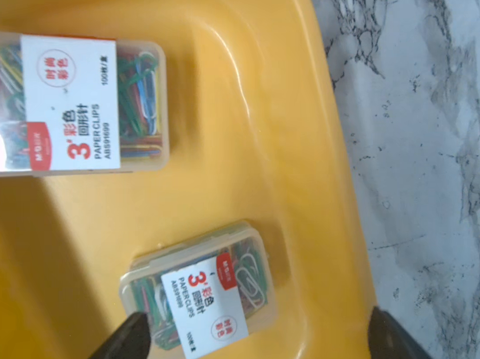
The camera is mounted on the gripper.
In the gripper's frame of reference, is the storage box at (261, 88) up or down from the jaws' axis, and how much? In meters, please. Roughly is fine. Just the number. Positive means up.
0.05
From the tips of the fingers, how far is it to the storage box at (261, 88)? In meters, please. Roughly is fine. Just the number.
0.10
